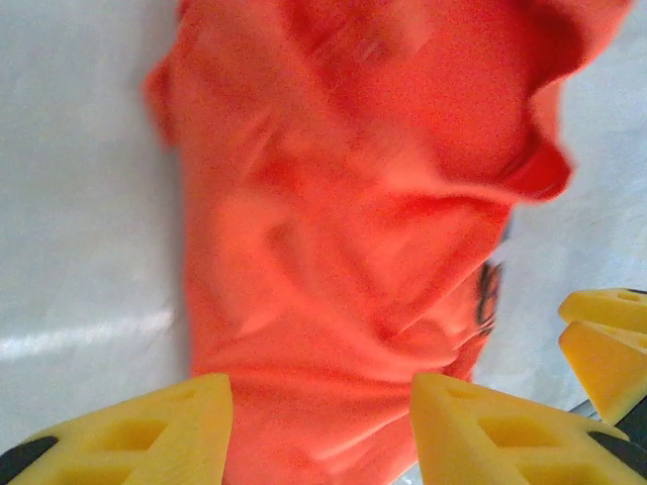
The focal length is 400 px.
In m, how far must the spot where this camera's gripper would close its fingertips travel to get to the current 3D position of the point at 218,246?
0.066

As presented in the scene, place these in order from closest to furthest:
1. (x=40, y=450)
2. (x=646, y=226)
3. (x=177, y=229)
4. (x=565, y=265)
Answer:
(x=40, y=450) < (x=177, y=229) < (x=565, y=265) < (x=646, y=226)

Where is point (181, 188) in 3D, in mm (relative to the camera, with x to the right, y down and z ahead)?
(-46, -19, 135)

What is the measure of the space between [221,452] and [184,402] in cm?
1.9

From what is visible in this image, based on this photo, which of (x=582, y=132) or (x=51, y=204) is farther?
(x=582, y=132)

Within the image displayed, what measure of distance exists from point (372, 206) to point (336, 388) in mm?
90

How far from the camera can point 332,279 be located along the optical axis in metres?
0.160

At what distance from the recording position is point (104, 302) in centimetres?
13.4

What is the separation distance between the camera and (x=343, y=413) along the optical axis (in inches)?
7.66

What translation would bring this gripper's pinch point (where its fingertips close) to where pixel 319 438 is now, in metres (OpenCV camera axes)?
(0.000, 0.059, 0.099)

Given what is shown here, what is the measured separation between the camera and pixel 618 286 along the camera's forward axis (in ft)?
1.369

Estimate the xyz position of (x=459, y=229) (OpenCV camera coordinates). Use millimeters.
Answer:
(65, -6, 183)

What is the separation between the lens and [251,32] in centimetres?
11.8

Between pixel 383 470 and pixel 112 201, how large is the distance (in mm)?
218

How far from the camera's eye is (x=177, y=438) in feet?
0.209

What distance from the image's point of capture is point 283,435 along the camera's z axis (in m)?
0.179

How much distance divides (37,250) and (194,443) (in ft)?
0.283

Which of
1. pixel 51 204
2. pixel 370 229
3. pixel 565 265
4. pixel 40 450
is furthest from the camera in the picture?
pixel 565 265

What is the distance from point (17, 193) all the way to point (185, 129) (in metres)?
0.050

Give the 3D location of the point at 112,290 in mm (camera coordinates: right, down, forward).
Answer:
(-70, 16, 134)

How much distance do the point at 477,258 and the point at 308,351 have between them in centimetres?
9.0

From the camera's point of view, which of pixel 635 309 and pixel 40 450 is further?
pixel 635 309

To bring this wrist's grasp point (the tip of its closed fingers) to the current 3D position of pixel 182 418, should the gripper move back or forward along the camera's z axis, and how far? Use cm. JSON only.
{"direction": "back", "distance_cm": 2.4}

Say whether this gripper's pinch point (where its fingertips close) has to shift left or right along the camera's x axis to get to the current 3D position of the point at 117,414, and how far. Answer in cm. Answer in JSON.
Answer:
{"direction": "left", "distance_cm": 3.7}

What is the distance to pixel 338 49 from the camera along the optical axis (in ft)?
0.440

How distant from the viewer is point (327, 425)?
192 millimetres

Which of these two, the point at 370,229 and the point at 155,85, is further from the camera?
the point at 370,229
